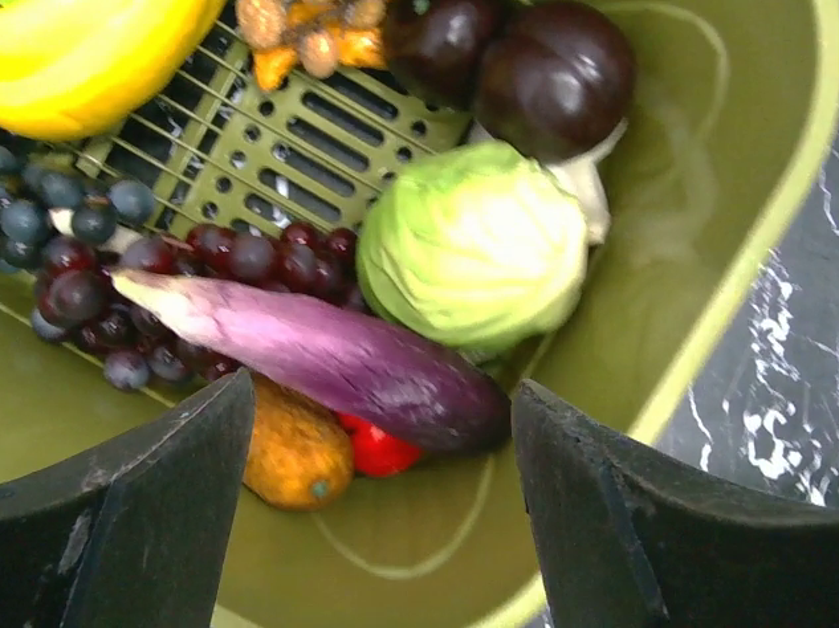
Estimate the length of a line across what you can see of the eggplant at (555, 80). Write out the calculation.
Actual span ≈ 5.8 cm
Opposite edges: (500, 37), (615, 127)
Span in pixels = √((615 - 500)² + (127 - 37)²) = 146 px
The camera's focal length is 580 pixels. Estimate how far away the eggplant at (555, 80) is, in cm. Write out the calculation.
Depth = focal length × actual span / span in pixels = 580 × 5.8 / 146 = 23.0 cm
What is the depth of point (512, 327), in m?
0.229
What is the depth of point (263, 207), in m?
0.315
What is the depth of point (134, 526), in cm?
8.1
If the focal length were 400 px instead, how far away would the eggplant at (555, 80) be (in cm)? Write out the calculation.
Depth = focal length × actual span / span in pixels = 400 × 5.8 / 146 = 15.9 cm
